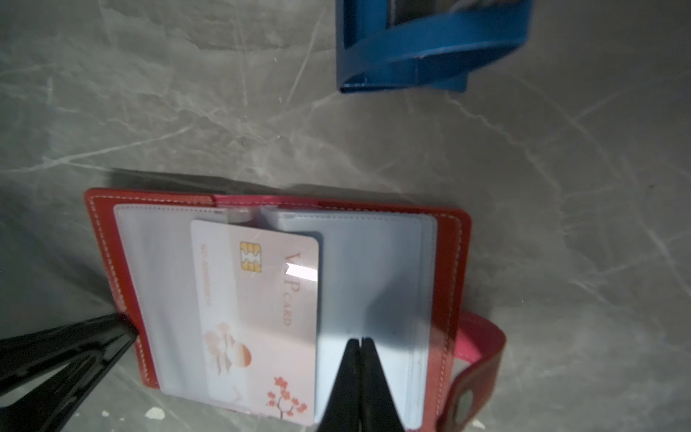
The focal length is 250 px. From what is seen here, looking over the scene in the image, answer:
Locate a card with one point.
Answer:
(256, 313)

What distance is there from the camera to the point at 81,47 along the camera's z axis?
10.2 centimetres

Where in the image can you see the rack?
(430, 59)

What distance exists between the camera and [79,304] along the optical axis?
0.14 m

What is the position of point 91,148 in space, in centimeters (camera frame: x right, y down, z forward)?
(-11.3, -2.8, 11.3)

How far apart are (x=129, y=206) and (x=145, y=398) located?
0.11 metres

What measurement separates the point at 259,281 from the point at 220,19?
95 millimetres

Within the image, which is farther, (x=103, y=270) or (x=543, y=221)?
(x=103, y=270)

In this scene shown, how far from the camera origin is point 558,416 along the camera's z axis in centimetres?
11.1

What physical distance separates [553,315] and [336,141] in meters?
0.11

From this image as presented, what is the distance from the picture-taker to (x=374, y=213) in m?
0.09

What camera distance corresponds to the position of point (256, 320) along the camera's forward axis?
111mm

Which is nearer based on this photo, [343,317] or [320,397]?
[320,397]

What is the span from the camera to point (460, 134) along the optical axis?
0.09m

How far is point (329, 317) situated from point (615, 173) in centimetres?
11.5

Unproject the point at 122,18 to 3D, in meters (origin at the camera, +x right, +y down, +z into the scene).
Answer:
(-0.087, -0.071, 0.097)

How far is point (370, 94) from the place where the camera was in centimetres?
9.0

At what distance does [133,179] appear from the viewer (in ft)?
0.37
